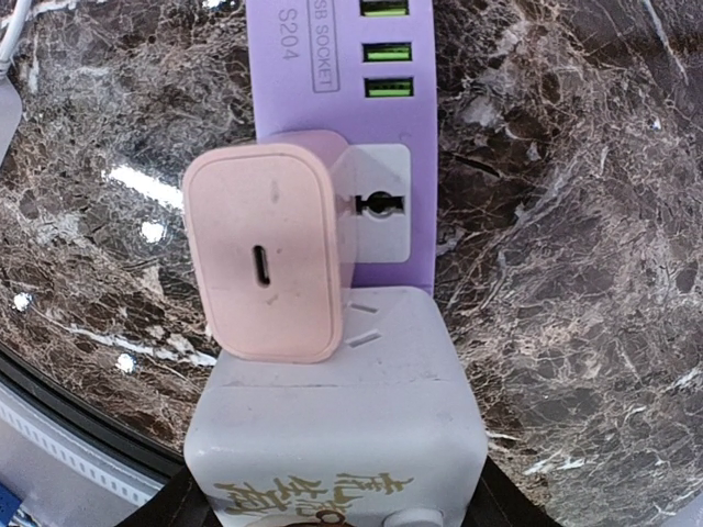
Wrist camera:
- Judging by depth only, is point <500, 502> nearer to the viewer than point <421, 259>? Yes or no?
= Yes.
- what depth is point <509, 346> at
I need it in mm.
= 152
- Guess how far point <57, 447> is from the lens. I need it in mm.
= 238
- Estimate the real-world distance between point <399, 47> and point <627, 279>. I need it in mm.
= 138
- How far off is point <399, 47> from whoever took this picture, in mm?
= 80
